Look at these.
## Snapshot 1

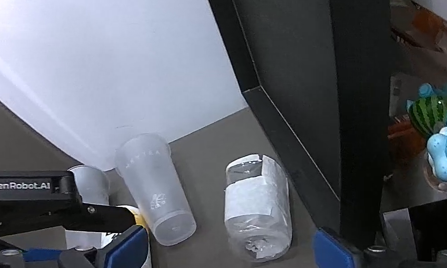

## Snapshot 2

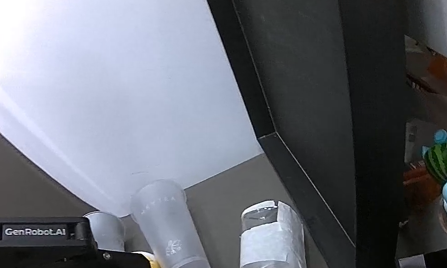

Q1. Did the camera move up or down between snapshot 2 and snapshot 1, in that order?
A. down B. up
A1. A

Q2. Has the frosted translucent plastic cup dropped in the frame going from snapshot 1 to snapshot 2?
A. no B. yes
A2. B

